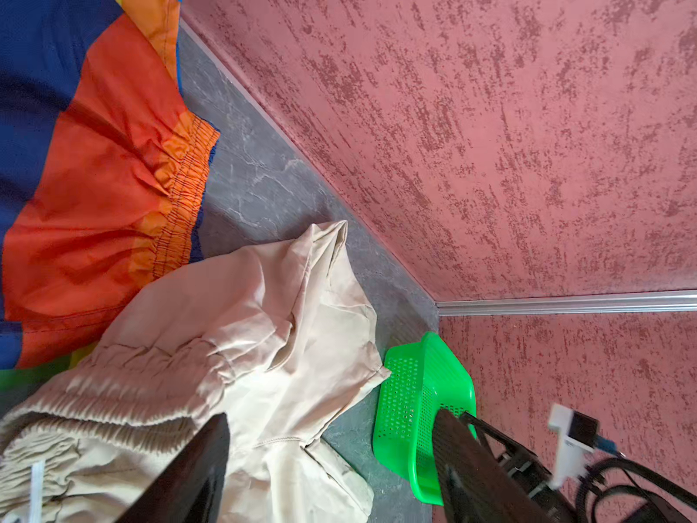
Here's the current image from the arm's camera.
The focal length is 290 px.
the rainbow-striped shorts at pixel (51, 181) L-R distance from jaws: 7.1 inches to the left
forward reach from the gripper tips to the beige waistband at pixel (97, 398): 1.8 inches
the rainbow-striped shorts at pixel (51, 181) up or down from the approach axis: up
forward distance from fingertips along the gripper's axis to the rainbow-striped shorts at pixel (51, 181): 5.3 inches
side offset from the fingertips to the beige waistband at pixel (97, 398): 4.7 inches to the left
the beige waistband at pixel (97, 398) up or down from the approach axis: down
